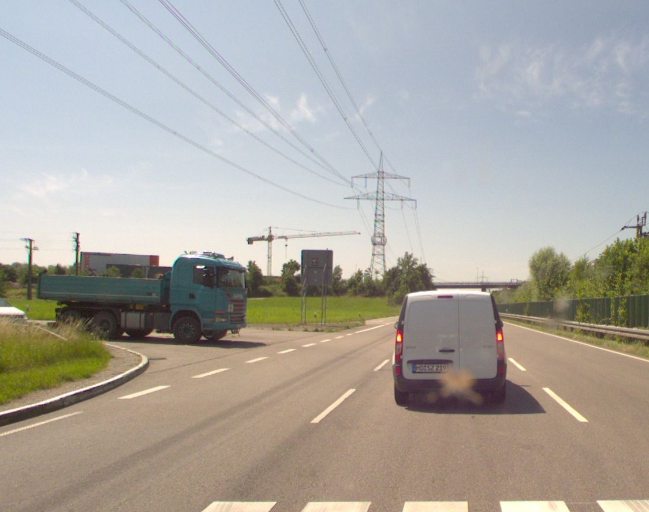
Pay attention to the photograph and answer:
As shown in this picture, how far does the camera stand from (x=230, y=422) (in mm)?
7658

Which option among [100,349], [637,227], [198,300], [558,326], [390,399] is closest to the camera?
[390,399]

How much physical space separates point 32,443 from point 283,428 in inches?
109

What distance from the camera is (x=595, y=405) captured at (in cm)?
754

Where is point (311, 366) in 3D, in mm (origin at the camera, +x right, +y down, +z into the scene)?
(-226, 2838, 14671)

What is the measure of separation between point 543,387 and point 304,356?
9398 millimetres

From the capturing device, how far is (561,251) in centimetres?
5333

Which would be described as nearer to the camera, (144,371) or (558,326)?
(144,371)

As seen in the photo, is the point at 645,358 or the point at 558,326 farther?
the point at 558,326

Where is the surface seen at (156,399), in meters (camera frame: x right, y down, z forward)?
(-2.71, 2.45, 10.15)

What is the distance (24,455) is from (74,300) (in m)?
18.8

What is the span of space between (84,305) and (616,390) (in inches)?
852

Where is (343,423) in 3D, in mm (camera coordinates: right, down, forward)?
(283, 2153, 7221)

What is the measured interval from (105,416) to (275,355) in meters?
9.49

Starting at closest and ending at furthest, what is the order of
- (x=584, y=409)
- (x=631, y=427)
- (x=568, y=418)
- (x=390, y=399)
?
1. (x=631, y=427)
2. (x=568, y=418)
3. (x=584, y=409)
4. (x=390, y=399)

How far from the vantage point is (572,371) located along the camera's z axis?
11810 mm

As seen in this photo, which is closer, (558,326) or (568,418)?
(568,418)

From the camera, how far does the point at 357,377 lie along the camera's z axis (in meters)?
11.9

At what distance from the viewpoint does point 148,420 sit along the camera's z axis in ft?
26.6

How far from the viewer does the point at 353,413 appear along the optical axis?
7883mm

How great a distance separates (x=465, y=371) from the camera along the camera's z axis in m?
7.95

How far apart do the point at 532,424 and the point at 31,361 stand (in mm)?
11045

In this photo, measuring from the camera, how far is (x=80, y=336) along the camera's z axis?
1592 centimetres
